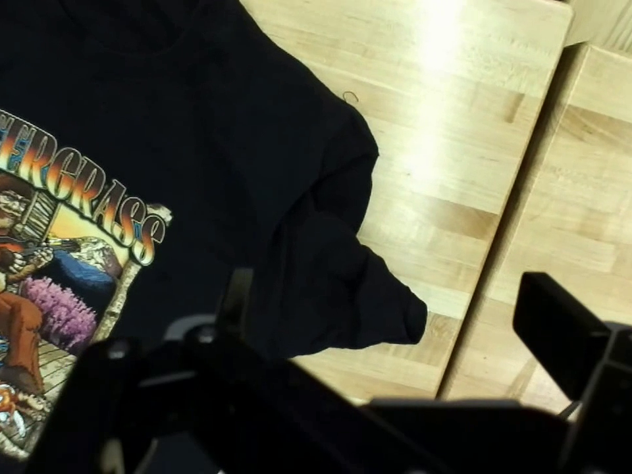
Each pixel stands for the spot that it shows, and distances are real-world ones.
- How far would I have to move to get from the spot at [409, 320] to the spot at [595, 188] in a straight line?
- 8 in
- What depth would a depth sensor at the camera report for the spot at [537, 102]?
- 17 in
- Give me the direct distance from the spot at [532, 109] to the spot at [344, 225].
- 8 in
- Q: distance between the spot at [172, 143] and the spot at [537, 102]?
- 13 in
